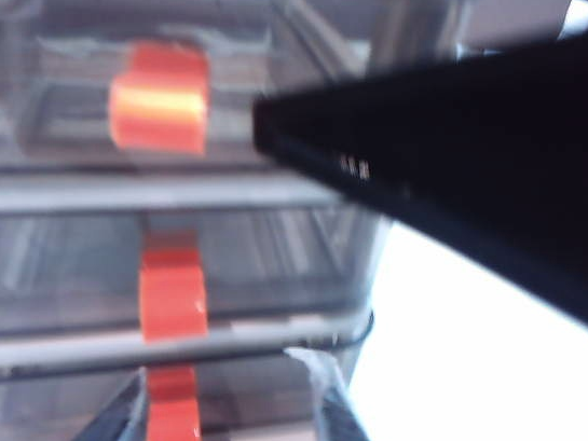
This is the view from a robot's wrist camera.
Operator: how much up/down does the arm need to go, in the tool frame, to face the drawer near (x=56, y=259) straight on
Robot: Up by 0.4 cm
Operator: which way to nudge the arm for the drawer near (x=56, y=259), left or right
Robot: Left
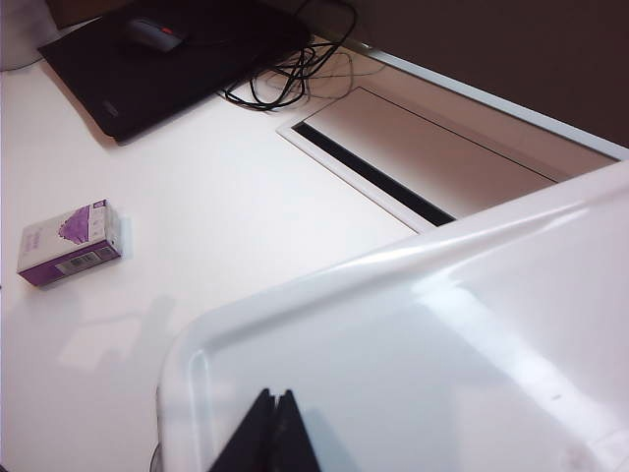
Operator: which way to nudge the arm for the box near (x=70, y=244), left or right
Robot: Left
